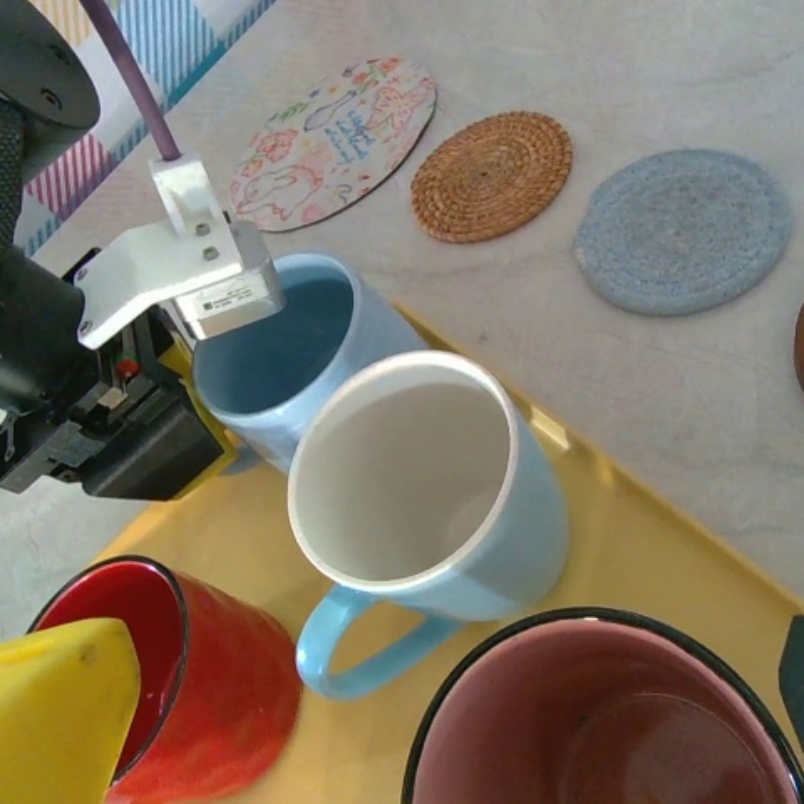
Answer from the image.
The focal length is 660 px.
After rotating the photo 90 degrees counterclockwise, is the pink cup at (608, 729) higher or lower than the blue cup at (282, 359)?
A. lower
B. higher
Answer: B
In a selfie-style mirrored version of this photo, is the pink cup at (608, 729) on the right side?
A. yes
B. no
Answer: B
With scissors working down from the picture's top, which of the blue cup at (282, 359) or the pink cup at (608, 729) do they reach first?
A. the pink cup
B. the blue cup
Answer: B
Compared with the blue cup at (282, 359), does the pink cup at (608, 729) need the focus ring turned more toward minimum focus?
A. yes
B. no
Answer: A
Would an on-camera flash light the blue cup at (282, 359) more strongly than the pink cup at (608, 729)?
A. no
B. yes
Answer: A
